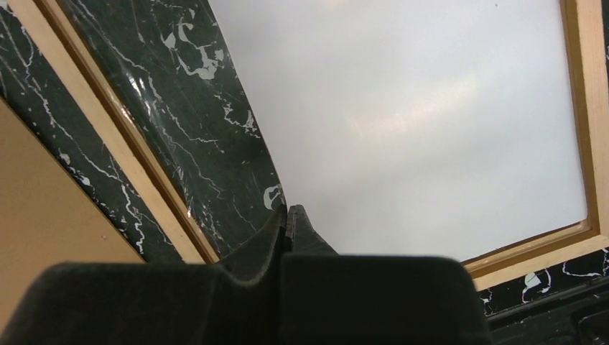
What distance is there between the surface at column 327, row 171 and the surface at column 317, row 45, in millimetres? Digits only.
92
Give me the range from the camera to the surface at column 327, row 171. Measure in millimetres. Digits only.
244
Looking at this photo, what's the depth of the surface at column 317, row 45, in millimetres? Digits only.
213
What's the distance to the surface at column 198, row 221 from the camera position, in millimetres? Digits only.
257
